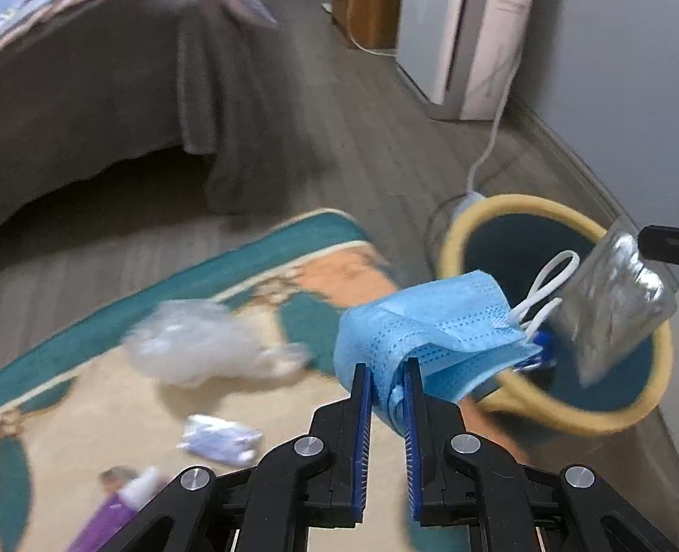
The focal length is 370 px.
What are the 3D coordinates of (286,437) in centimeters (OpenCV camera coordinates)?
(-4.2, 11.9, 25.5)

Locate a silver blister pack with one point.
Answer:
(611, 310)

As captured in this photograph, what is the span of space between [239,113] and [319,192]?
0.24 metres

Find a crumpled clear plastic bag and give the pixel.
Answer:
(196,343)

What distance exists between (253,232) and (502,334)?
2.056ft

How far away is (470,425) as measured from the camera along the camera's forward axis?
246 millimetres

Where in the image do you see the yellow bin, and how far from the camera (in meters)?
(617,415), 0.210 meters

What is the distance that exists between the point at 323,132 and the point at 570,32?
2.309 feet

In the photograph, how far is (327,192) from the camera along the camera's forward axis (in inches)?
30.21

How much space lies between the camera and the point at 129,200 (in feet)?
2.51

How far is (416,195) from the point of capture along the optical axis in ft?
2.50

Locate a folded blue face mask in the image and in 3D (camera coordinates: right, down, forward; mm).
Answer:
(437, 334), at (33, 20, 121)

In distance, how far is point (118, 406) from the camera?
0.870ft

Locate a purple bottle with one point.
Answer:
[106, 517]

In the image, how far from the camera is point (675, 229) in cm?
13.2

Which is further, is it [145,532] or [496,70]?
[496,70]

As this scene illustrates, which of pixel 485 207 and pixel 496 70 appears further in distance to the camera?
pixel 496 70

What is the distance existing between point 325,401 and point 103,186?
34.32 inches

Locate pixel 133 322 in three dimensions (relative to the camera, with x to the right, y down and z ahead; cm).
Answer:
(-19.1, 4.1, 30.2)

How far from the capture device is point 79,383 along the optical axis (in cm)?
27.0

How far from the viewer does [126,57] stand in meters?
0.48

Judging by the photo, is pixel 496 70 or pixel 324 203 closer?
pixel 324 203
